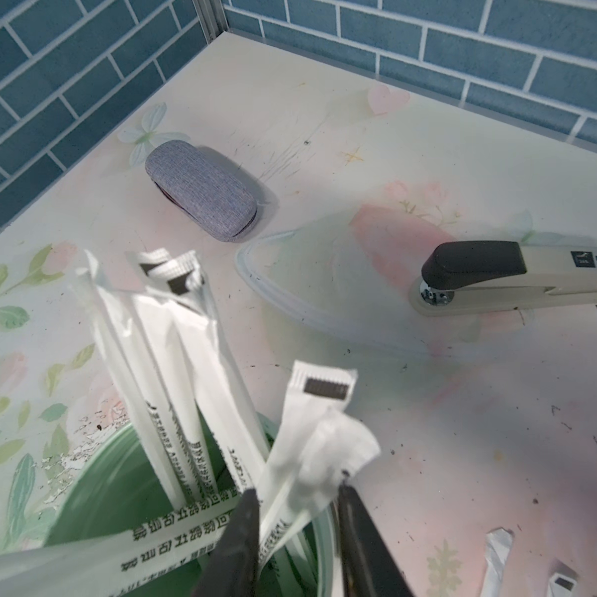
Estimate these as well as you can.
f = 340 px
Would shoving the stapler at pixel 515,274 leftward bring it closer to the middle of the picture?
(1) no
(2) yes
(2)
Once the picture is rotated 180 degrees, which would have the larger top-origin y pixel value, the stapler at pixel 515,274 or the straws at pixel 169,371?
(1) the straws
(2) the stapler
(2)
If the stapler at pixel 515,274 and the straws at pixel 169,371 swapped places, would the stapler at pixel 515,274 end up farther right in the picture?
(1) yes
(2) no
(2)
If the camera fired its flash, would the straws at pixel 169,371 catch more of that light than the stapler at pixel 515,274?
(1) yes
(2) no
(1)
